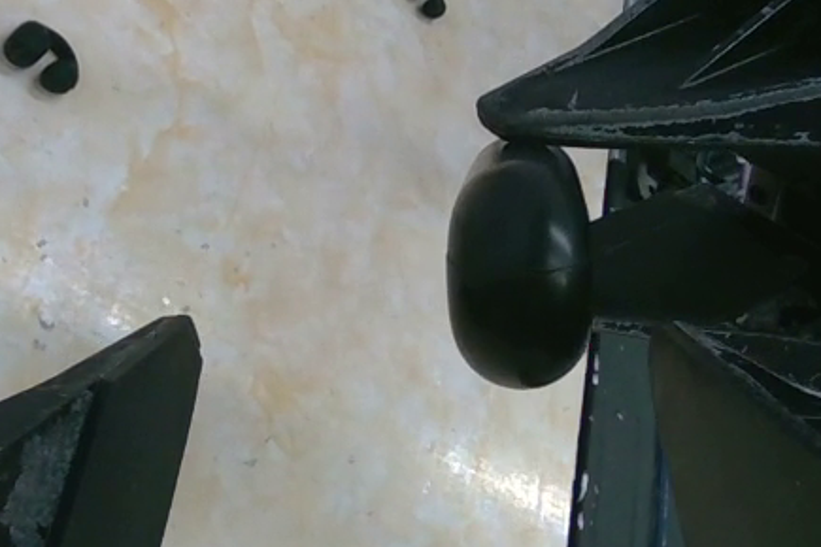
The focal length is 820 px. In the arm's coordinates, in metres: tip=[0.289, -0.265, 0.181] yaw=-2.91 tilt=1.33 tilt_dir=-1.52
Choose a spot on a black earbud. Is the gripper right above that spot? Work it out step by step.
Black earbud: pixel (34, 40)
Spot straight below the gripper: (417, 343)
Gap right in the picture ~ -0.053 m
Gap up in the picture ~ 0.133 m
Picture right, in the arm's axes = (cos(yaw), sin(yaw)) = (cos(-2.91), sin(-2.91)) = (-0.973, -0.230)
Picture up, in the arm's axes = (-sin(yaw), cos(yaw)) = (0.230, -0.973)
Move = gap right * picture right + gap up * picture up = -0.053 * (-0.973, -0.230) + 0.133 * (0.230, -0.973) = (0.082, -0.117) m
New position = tip + move = (0.289, -0.265) + (0.082, -0.117) = (0.371, -0.382) m
Length of the move = sqrt(0.082**2 + (-0.117)**2) = 0.143 m
Lined up (within 0.02 m)? 0.143 >= 0.02, so no
